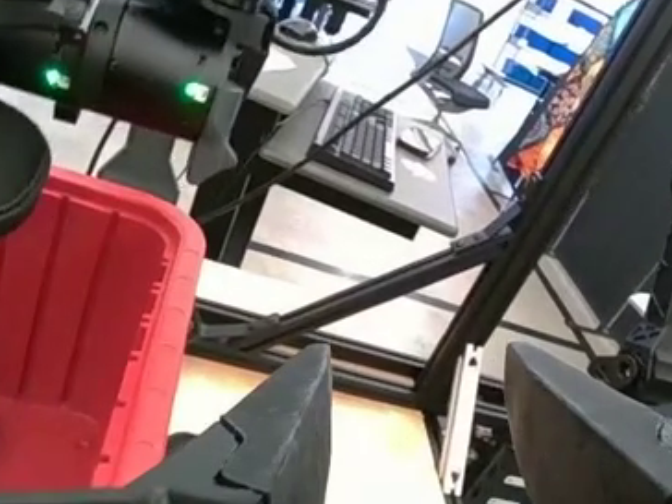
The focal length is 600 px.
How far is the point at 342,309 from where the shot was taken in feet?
2.003

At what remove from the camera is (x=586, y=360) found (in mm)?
2657

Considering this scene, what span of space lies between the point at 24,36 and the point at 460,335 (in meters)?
0.493

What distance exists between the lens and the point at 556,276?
3.342 meters

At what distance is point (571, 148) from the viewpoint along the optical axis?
1.708 feet

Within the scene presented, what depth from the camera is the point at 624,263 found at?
9.938 feet

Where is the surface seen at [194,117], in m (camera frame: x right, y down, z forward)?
(-0.069, -0.066, 0.296)

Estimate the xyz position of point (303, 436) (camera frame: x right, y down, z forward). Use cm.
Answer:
(-0.4, 2.3, 7.4)

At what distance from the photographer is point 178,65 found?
0.283 m

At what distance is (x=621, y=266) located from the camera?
3.046 meters

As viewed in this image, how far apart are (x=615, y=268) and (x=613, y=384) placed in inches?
102.63

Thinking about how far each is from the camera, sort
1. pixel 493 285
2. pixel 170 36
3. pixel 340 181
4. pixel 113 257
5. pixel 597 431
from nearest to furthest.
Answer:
1. pixel 597 431
2. pixel 170 36
3. pixel 113 257
4. pixel 493 285
5. pixel 340 181

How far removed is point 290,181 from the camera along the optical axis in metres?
1.059

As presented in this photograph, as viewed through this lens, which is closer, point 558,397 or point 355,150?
point 558,397

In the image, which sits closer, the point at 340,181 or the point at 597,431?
the point at 597,431

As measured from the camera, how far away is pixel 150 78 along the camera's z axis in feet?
0.923

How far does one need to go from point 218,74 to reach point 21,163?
0.321 feet

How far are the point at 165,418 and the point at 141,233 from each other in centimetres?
17.0

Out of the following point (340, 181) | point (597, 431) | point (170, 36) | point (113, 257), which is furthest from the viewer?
point (340, 181)

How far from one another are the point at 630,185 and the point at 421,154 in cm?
228.9

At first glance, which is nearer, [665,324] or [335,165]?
[665,324]

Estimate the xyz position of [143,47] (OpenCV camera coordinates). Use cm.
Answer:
(-8.8, -9.4, 27.8)

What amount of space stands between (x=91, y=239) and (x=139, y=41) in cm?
17.8
